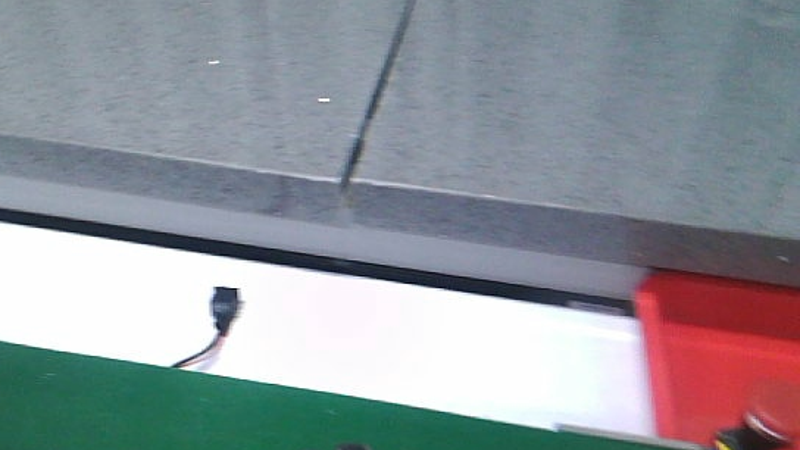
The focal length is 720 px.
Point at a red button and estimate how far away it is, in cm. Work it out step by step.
Pixel: (772, 415)
Endpoints: (772, 381), (772, 437)
Span in the image = 437 - 381 = 56 px
Real span ≈ 3.2 cm
Distance from the camera = focal length * real span / span in the image = 720 * 3.2 / 56 = 41.1 cm
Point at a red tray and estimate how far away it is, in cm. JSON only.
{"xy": [719, 337], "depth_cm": 52.6}
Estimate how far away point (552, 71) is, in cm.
62.6
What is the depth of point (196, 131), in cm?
54.9
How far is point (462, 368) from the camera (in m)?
0.508
